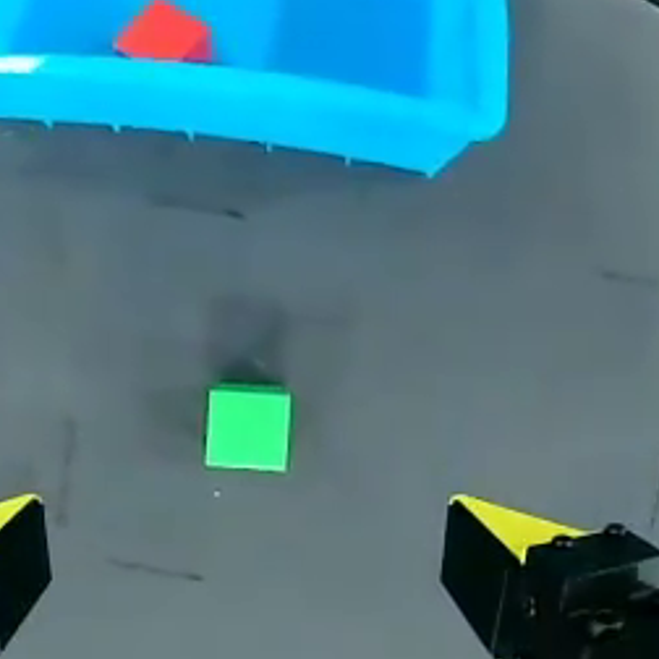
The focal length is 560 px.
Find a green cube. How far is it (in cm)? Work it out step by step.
Position in the image: (252, 427)
Endpoints: (205, 425), (291, 430)
Size in the image = √((291 − 205)² + (430 − 425)²) = 86 px
Real size ≈ 3.1 cm
Distance = focal length × real size / size in the image = 560 × 3.1 / 86 = 20.2 cm
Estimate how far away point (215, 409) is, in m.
0.20
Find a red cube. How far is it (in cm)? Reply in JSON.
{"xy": [163, 32], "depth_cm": 20.3}
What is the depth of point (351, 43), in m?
0.23
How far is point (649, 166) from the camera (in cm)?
23.5
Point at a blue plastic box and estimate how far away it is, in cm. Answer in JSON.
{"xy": [210, 118], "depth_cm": 20.4}
